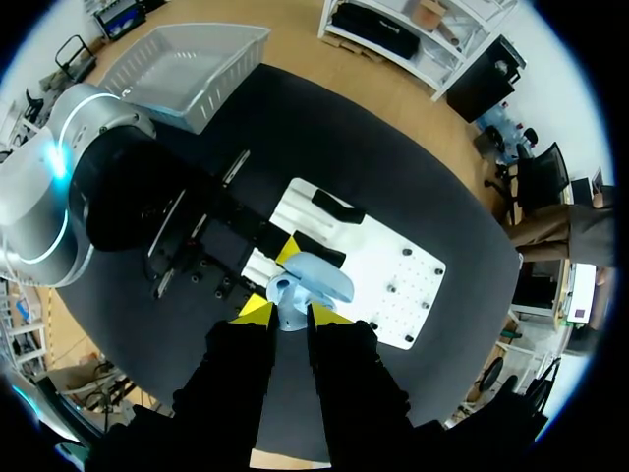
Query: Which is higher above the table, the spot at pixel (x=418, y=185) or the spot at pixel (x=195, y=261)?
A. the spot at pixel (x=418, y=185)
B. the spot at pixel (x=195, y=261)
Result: B
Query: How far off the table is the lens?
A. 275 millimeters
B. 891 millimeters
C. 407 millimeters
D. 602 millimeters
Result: A
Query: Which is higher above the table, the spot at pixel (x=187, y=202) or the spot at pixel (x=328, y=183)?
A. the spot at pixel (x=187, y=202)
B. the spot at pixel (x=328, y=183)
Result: A
